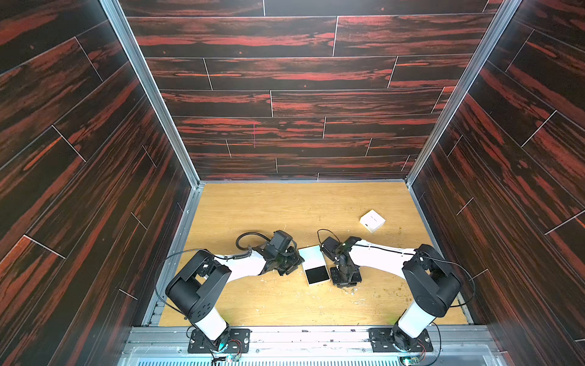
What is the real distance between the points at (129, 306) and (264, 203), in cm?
66.5
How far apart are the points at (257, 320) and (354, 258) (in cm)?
43.7
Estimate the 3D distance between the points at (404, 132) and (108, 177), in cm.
115.1
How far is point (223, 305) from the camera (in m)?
0.842
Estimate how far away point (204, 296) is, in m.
0.453
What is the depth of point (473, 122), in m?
0.820
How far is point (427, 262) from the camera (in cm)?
52.1
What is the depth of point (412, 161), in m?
1.157
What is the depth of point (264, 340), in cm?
76.6
